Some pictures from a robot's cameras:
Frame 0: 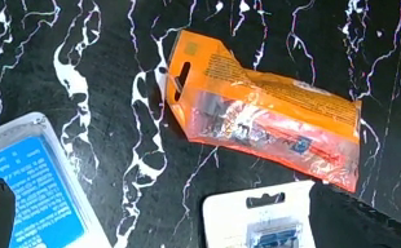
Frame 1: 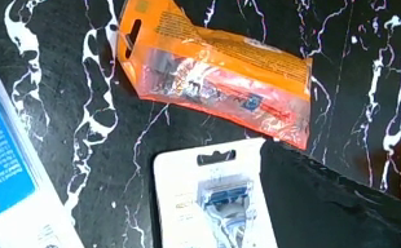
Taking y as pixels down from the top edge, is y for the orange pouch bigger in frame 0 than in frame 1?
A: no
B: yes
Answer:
B
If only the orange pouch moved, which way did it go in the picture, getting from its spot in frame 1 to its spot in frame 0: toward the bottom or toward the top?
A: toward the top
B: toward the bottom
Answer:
B
